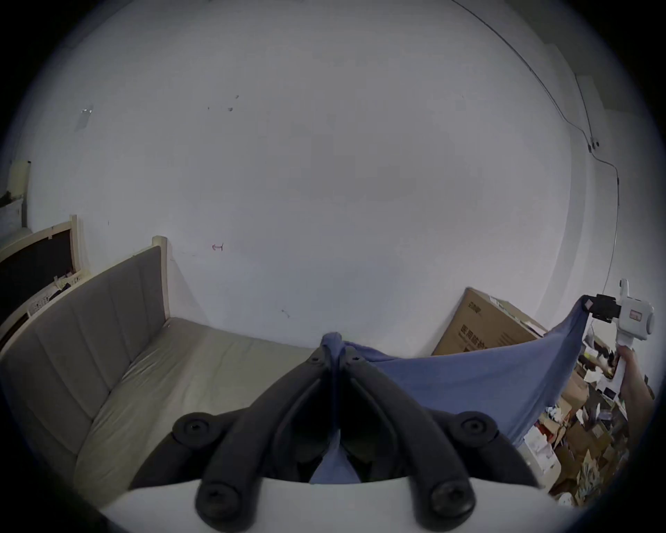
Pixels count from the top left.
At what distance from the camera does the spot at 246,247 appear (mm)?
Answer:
726
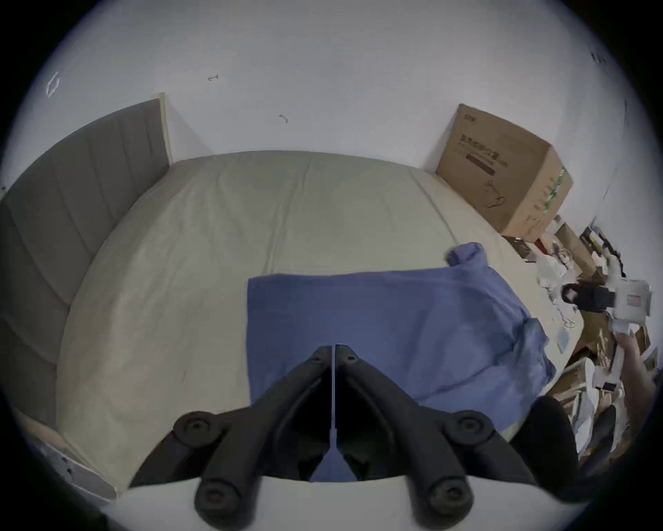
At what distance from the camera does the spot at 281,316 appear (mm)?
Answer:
288
